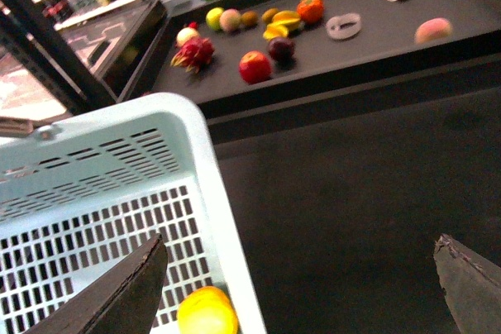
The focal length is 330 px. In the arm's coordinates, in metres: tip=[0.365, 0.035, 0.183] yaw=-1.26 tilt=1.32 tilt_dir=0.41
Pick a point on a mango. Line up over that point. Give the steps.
Mango: pixel (207, 319)
Spot straight below the gripper: below the image
Gap right in the image: about -0.161 m
Gap up in the image: about 0.075 m
Image right, in the arm's axes = (cos(yaw), sin(yaw)) = (cos(-1.26), sin(-1.26)) = (0.306, -0.952)
Image up, in the arm's axes = (-sin(yaw), cos(yaw)) = (0.952, 0.306)
Move = gap right * image right + gap up * image up = -0.161 * (0.306, -0.952) + 0.075 * (0.952, 0.306) = (0.022, 0.176) m
Target = tip + move = (0.365, 0.035) + (0.022, 0.176) = (0.387, 0.211) m
Distance to move = sqrt(0.022^2 + 0.176^2) = 0.177 m
Lined up to begin with (within 0.02 m)? 0.177 >= 0.02, so no
